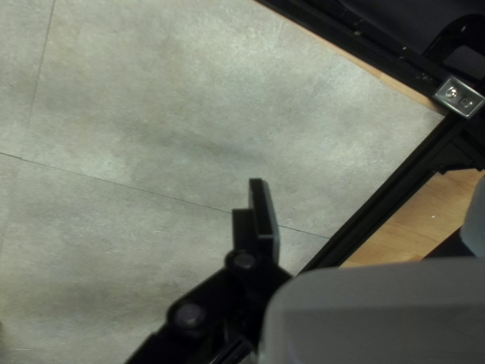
<question>Need to know how long the metal bracket @ 461,97 is before moving on. Tell me briefly.</question>
<answer>I'd say 3.3 centimeters.</answer>
<question>If I'm looking through this camera, how far away is the metal bracket @ 461,97? Tell me briefly.</question>
<answer>About 28.6 centimeters.</answer>
